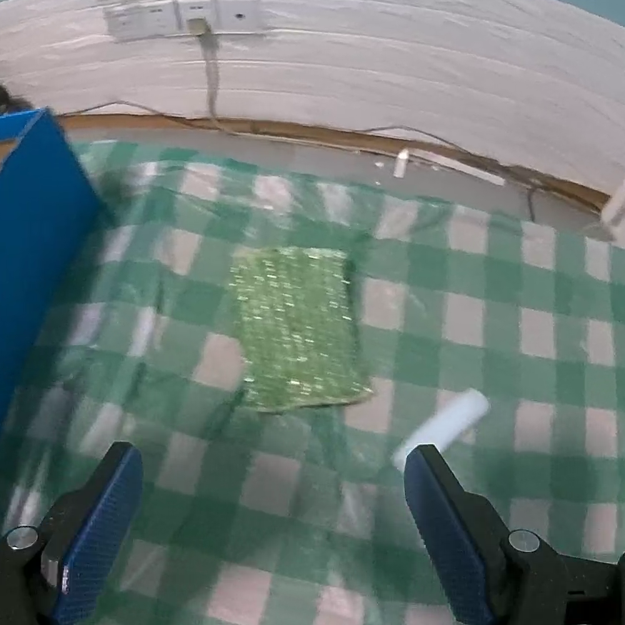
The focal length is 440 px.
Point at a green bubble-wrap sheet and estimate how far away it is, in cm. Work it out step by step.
Position in the image: (298, 326)
Edges: (286, 245), (309, 408)
Apparent size = sqrt((309 - 286)^2 + (408 - 245)^2) = 165 px
Physical size: about 10.8 cm
Distance = focal length * physical size / apparent size = 440 * 10.8 / 165 = 28.8 cm
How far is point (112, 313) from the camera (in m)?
0.283
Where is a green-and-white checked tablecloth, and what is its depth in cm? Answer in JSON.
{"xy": [613, 376], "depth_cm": 25.5}
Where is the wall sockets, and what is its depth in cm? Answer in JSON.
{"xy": [184, 19], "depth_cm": 67.4}
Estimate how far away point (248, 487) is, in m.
0.248
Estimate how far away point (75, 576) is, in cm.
6.8
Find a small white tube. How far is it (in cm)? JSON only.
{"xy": [441, 423], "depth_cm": 25.7}
